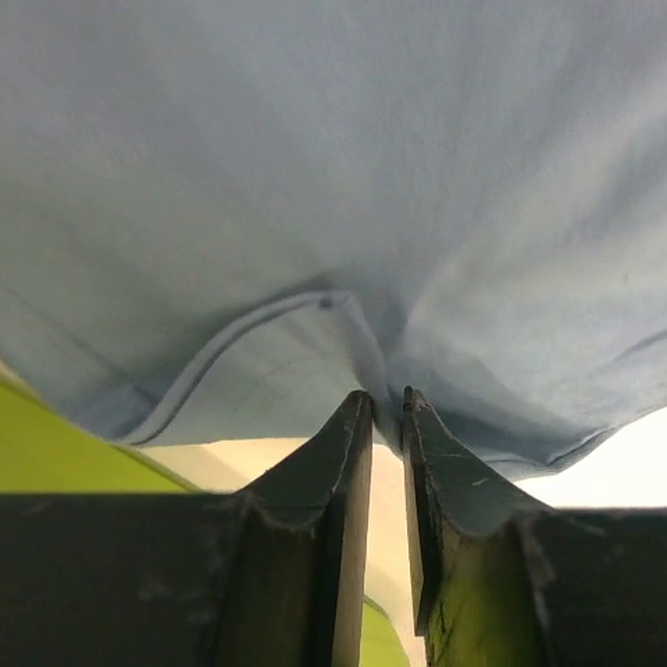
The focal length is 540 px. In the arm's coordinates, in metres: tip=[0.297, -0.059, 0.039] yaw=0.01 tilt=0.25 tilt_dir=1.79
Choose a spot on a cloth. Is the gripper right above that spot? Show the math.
Cloth: pixel (218, 216)
Spot straight below the gripper: (389, 359)
Gap right in the image ≈ -0.046 m
Gap up in the image ≈ 0.043 m
Image right, in the arm's axes = (cos(yaw), sin(yaw)) = (cos(0.01), sin(0.01)) = (1.000, 0.010)
Image up, in the arm's axes = (-sin(yaw), cos(yaw)) = (-0.010, 1.000)
Move = gap right · image right + gap up · image up = -0.046 · (1.000, 0.010) + 0.043 · (-0.010, 1.000) = (-0.046, 0.043) m
Target = tip + move = (0.297, -0.059) + (-0.046, 0.043) = (0.251, -0.016) m
Length of the move = √((-0.046)² + 0.043²) = 0.063 m
Lined up (within 0.02 m)? 0.063 ≥ 0.02, so no
